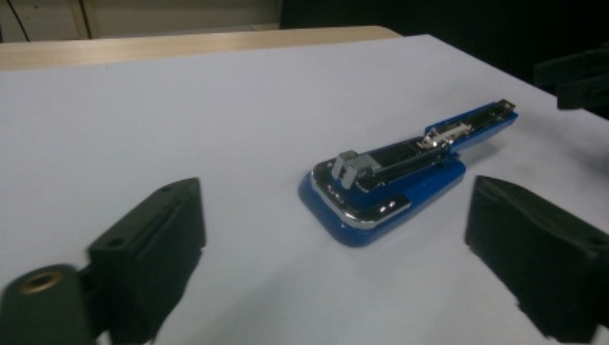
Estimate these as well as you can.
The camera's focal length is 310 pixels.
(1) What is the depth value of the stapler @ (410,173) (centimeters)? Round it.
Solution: About 20 centimeters
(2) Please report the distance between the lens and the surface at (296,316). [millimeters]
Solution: About 139 millimeters
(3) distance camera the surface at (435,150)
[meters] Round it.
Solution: About 0.21 meters
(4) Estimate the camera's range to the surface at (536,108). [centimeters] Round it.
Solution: About 40 centimeters
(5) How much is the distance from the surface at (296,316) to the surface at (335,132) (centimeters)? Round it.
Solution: About 16 centimeters
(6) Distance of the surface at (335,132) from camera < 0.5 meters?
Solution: Yes
